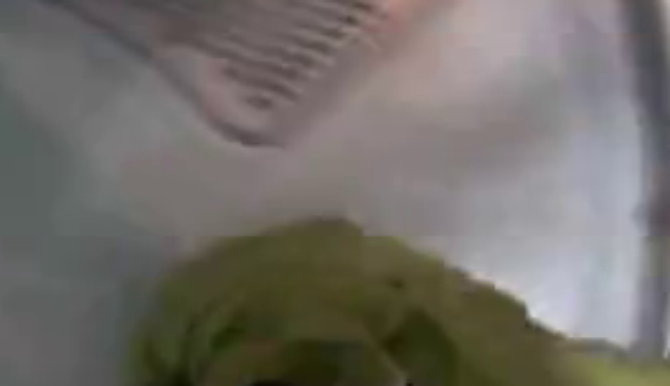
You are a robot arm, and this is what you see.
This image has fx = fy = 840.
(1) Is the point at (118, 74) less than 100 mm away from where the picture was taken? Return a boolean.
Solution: False
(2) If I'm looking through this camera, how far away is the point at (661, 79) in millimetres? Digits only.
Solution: 232
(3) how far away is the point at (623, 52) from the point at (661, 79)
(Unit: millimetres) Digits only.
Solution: 12
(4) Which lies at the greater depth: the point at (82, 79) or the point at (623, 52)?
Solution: point at (623, 52)
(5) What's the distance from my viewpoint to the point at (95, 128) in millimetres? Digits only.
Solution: 197
